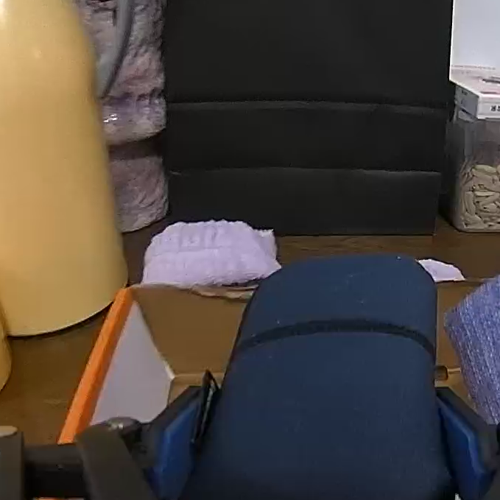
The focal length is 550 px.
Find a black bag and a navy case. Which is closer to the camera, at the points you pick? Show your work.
Black bag: pixel (312, 52), depth ~ 45.2 cm
Navy case: pixel (335, 368), depth ~ 13.4 cm
Depths: 13.4 < 45.2
Closer: navy case
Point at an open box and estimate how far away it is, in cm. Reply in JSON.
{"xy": [114, 325], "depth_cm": 26.3}
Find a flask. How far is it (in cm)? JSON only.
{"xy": [18, 135], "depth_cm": 30.8}
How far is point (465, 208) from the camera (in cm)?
52.3
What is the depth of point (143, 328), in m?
0.30
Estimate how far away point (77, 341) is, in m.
0.36
